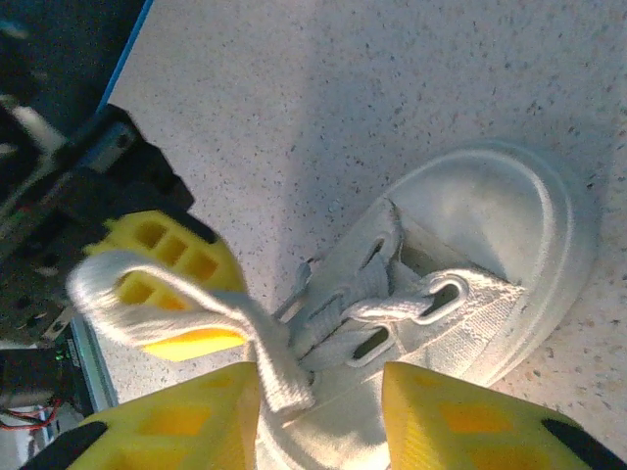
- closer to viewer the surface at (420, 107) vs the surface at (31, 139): the surface at (31, 139)
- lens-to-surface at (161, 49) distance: 46.9 centimeters
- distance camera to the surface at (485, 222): 14.0 centimeters
